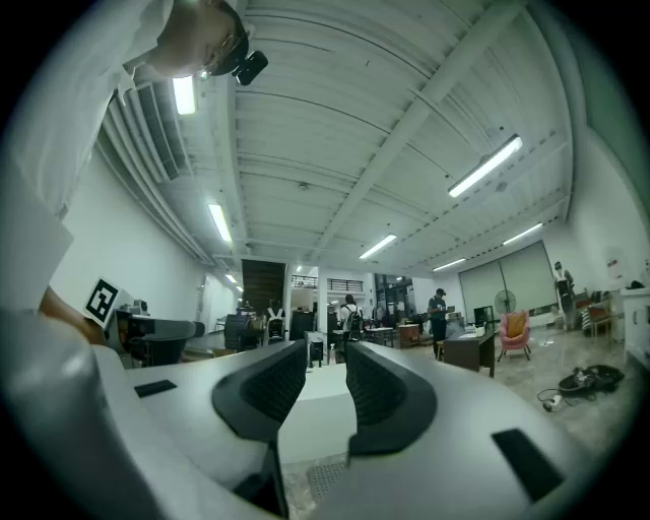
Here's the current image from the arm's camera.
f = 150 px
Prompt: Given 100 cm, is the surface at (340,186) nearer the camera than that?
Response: nope

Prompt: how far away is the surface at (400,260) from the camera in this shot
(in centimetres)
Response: Looks like 451.4 cm.

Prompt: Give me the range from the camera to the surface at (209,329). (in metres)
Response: Estimated at 4.445 m.

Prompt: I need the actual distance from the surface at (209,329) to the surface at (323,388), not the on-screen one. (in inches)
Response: It's about 217.2 in.

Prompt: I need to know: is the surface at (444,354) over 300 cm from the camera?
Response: nope

